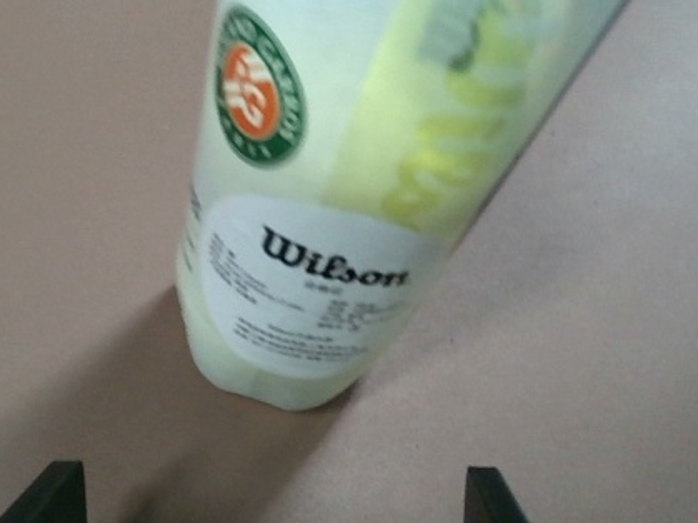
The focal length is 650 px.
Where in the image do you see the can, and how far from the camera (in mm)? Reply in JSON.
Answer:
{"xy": [312, 187], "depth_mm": 124}

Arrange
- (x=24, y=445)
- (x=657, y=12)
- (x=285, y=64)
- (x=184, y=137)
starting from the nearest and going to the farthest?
(x=285, y=64) < (x=24, y=445) < (x=184, y=137) < (x=657, y=12)

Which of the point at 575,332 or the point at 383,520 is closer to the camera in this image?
the point at 383,520

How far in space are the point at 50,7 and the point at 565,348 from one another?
0.272 metres

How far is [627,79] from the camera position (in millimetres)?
407

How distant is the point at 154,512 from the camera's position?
0.179 meters

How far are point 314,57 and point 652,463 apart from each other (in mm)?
207

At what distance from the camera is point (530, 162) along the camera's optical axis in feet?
1.075

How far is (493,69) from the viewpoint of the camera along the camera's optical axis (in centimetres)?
10.5

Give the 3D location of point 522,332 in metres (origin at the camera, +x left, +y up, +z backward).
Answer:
(-0.068, -0.028, -0.259)

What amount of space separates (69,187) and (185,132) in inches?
2.20

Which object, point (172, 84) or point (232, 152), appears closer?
point (232, 152)

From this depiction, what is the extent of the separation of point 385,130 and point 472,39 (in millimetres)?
21

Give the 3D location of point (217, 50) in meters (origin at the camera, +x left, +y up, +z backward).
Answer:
(0.025, 0.040, -0.122)

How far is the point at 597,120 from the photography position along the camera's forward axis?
0.369m

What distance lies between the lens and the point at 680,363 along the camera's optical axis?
274 millimetres

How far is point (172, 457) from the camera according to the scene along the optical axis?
0.623 ft

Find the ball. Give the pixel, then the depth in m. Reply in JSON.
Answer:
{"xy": [460, 104], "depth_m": 0.109}

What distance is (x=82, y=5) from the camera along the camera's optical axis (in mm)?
297
